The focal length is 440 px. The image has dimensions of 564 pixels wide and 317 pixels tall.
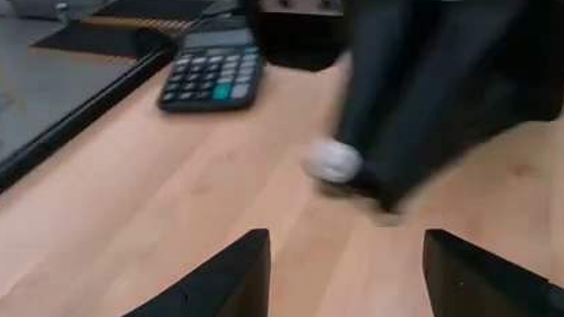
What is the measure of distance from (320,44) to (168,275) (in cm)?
22.9

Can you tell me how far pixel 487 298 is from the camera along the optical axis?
0.077 m

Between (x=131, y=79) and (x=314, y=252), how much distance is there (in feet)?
1.255

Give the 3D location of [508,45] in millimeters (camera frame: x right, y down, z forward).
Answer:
(61, -30, 115)

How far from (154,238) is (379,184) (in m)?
0.313

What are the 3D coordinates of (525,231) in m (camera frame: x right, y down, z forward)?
(0.182, 0.055, 0.315)

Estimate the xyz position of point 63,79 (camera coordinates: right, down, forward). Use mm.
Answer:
(-1368, -493, 2892)

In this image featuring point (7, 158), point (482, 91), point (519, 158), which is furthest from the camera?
point (7, 158)

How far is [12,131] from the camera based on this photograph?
2.458 m

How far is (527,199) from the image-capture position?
338 mm

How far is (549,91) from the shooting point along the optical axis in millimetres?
127

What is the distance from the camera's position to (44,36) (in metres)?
3.538

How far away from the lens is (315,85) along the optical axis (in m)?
0.537

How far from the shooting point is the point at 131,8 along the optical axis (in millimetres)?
3475

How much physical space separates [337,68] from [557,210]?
0.319m

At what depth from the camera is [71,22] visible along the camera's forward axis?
11.987ft

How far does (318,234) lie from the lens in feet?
1.144

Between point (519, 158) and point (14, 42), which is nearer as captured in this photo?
point (519, 158)

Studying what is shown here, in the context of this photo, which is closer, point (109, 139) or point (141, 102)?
point (109, 139)

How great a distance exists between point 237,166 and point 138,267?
13.4cm

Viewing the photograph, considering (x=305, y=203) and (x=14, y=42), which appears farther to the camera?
(x=14, y=42)

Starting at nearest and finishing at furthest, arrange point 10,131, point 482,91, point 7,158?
point 482,91 → point 7,158 → point 10,131

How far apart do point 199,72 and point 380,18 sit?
461mm
